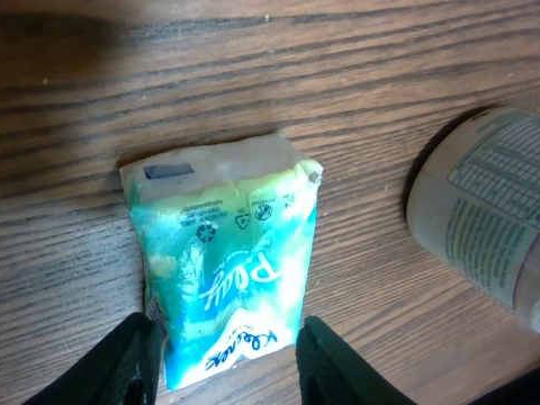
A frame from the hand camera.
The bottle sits 117 mm from the camera.
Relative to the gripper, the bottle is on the right.
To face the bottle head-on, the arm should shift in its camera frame up.
